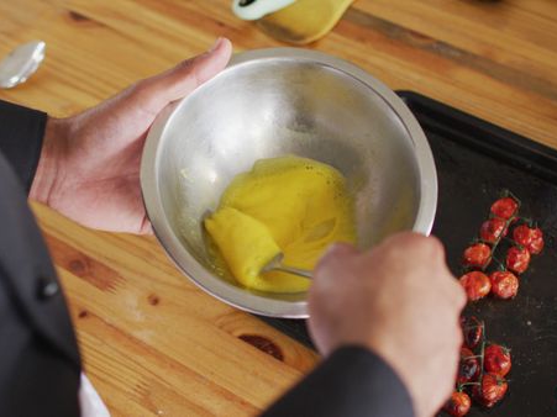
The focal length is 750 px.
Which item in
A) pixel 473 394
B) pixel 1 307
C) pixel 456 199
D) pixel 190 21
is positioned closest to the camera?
pixel 1 307

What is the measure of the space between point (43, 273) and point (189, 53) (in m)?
0.58

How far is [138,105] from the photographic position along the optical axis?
730 millimetres

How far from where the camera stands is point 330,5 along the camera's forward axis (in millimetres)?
1016

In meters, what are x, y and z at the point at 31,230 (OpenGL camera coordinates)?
(-0.16, -0.01, -0.48)

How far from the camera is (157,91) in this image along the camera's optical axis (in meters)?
0.72

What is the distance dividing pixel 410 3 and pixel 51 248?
0.59 meters

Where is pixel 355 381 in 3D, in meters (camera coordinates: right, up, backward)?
(0.04, -0.10, -0.43)

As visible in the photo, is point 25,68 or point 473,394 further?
point 25,68

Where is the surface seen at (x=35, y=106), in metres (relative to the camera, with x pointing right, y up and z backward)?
(-0.31, 0.13, -0.95)

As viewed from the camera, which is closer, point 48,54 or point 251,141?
point 251,141

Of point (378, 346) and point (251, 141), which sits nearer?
point (378, 346)

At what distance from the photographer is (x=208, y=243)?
2.30 feet

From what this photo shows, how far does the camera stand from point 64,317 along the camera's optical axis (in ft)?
1.64

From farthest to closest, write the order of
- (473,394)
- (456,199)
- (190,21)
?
(190,21) > (456,199) > (473,394)

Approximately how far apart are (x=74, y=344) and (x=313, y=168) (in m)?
0.32

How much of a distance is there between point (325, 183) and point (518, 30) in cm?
45

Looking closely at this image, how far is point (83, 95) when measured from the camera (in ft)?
3.14

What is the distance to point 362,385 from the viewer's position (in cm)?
43

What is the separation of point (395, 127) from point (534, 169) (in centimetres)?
28

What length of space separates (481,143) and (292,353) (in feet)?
1.15

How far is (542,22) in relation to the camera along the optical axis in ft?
3.38

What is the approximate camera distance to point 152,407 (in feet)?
2.41
